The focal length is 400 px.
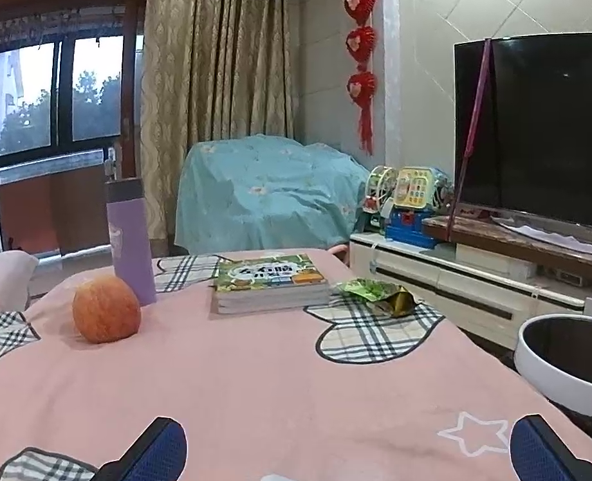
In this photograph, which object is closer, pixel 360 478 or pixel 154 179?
pixel 360 478

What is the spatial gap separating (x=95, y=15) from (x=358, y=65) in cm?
219.2

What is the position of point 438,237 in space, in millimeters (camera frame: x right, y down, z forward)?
(535, -21, 1441)

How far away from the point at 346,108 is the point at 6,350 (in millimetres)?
2222

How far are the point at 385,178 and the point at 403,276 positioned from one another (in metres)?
0.51

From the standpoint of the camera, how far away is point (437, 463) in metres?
0.23

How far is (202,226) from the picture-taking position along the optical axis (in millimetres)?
2138

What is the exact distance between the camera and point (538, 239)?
1139mm

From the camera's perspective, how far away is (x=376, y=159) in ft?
6.84

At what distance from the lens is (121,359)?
1.336 feet

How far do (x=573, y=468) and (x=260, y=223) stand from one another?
67.38 inches

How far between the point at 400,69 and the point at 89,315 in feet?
6.50

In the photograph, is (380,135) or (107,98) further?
(107,98)

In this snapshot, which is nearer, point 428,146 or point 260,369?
point 260,369

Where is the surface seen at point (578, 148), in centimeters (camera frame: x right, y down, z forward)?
(92.7, -35.4, 107.2)

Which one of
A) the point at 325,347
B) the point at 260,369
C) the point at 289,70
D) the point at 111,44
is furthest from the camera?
the point at 111,44

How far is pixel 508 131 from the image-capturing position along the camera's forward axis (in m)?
1.29

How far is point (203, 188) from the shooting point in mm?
2197

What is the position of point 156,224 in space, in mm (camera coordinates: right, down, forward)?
(-882, -125, 2422)

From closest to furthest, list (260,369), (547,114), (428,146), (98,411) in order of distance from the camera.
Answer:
(98,411) < (260,369) < (547,114) < (428,146)

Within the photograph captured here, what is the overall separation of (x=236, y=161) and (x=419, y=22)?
1.25 m

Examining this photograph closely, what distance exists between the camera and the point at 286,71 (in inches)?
105.80

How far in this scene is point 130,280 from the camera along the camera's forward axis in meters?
0.56
